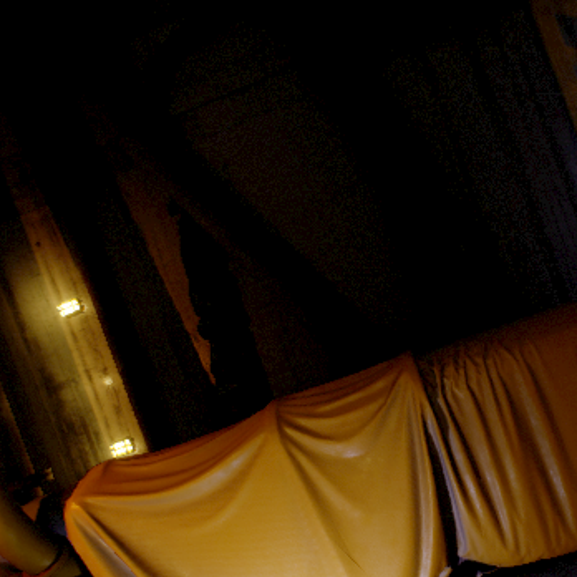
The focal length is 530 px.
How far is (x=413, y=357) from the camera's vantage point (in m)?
3.42

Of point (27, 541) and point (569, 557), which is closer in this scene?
point (569, 557)

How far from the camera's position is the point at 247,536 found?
3413 mm

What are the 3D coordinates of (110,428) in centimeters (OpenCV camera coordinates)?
(-160, 133, 520)

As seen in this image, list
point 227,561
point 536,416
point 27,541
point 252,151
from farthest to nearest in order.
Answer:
point 252,151 → point 27,541 → point 227,561 → point 536,416

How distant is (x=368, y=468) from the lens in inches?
131

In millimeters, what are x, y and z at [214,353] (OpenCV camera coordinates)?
(-608, 594, 4799)

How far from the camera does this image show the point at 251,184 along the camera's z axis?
16.4ft

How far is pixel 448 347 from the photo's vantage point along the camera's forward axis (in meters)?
3.42

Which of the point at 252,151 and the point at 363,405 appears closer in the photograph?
the point at 363,405

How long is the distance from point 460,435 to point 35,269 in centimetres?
421

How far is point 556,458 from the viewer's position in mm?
3068

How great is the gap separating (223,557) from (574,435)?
94.9 inches

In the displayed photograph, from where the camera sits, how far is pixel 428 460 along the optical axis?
3184 mm

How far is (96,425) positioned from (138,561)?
2.01 meters

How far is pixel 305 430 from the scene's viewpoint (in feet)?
11.4

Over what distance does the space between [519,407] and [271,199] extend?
2.85 metres

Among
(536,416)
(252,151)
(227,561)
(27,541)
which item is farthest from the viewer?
(252,151)

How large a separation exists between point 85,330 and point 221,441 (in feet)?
7.31

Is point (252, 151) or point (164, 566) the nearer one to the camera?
point (164, 566)

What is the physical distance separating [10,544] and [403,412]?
8.64 feet

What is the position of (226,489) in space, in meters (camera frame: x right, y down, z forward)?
(-0.39, 1.34, 3.50)

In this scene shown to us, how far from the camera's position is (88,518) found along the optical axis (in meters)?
3.57
